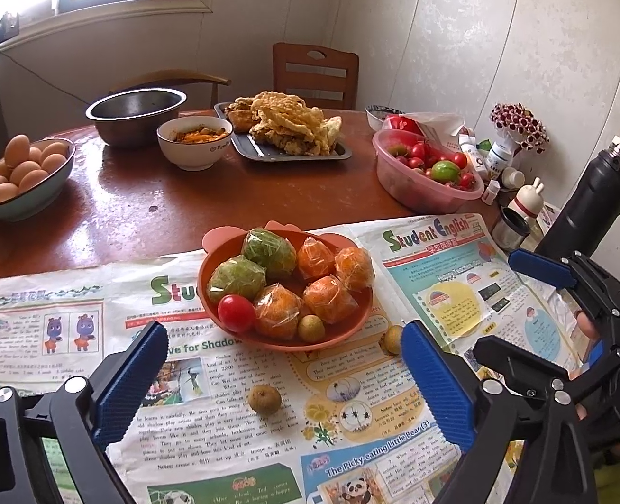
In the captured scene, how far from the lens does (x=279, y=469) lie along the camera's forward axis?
0.541 ft

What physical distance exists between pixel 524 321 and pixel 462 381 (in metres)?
0.36

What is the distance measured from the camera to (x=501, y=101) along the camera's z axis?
69.5 cm

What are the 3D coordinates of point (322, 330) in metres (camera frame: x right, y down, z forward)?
(0.010, 0.063, 0.231)

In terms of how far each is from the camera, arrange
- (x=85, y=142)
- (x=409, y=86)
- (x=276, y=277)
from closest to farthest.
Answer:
(x=276, y=277) → (x=85, y=142) → (x=409, y=86)

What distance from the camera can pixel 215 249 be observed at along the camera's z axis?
10.39 inches

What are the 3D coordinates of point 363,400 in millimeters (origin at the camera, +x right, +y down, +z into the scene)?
(47, 123, 219)

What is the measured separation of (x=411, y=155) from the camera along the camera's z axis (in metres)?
0.49

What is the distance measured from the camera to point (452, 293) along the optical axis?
33.1cm

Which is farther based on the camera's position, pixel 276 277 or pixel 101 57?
pixel 101 57

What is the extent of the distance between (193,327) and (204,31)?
1.21 m

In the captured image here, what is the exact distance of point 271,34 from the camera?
3.433 ft

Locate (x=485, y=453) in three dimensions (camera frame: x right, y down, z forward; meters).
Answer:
(0.041, 0.045, 0.045)

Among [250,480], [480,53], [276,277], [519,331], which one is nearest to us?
[250,480]

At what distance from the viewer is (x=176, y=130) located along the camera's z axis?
1.323 feet

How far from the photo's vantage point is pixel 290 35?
3.589 feet

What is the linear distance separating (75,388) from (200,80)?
122.6cm

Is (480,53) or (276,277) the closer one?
(276,277)

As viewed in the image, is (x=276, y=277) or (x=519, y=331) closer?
(x=276, y=277)

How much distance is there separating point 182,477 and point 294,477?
0.259ft

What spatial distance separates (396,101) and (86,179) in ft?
3.66

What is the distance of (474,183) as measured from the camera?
1.426ft

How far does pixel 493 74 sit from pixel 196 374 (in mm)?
1069
